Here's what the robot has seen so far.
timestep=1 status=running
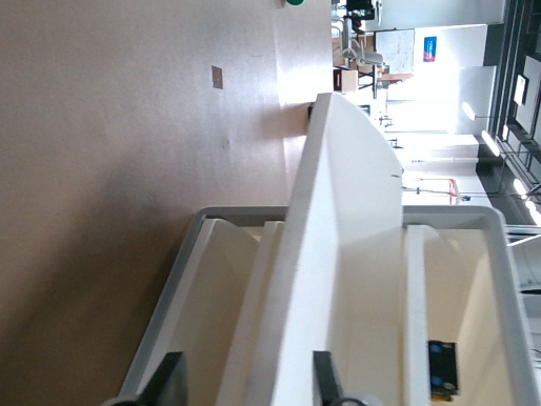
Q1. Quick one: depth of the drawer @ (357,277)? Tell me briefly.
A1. It's 36.4 centimetres away.

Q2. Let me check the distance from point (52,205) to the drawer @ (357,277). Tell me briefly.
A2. Close to 25.0 centimetres.

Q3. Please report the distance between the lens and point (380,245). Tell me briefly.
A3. I'd say 35.8 centimetres.

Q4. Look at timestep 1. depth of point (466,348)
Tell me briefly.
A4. Somewhere near 36.5 centimetres.

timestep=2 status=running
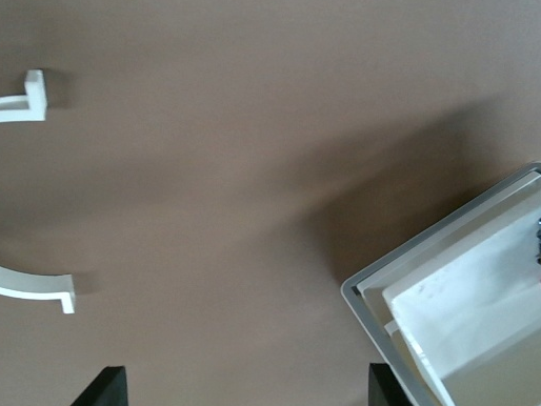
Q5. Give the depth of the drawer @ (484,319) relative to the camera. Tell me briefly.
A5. 36.4 centimetres.

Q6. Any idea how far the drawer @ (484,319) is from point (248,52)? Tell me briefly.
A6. They're about 31.0 centimetres apart.

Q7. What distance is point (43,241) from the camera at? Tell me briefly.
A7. The camera is 33.1 centimetres from point (43,241).

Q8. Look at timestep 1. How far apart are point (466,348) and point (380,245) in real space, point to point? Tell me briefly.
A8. About 12.7 centimetres.

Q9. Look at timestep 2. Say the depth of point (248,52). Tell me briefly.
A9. Its depth is about 30.9 centimetres.

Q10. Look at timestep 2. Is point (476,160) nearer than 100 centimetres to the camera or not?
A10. Yes.

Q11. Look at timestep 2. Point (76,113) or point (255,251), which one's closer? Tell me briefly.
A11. point (76,113)

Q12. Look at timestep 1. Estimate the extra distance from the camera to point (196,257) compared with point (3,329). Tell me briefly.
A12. 17.1 centimetres, approximately.

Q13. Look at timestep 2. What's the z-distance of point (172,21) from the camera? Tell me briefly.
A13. That's 28.3 centimetres.

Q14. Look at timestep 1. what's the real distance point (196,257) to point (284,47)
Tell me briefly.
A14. roughly 54.9 centimetres

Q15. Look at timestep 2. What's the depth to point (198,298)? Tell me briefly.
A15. Maybe 41.5 centimetres.

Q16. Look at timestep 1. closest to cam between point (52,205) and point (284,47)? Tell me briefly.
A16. Looks like point (52,205).

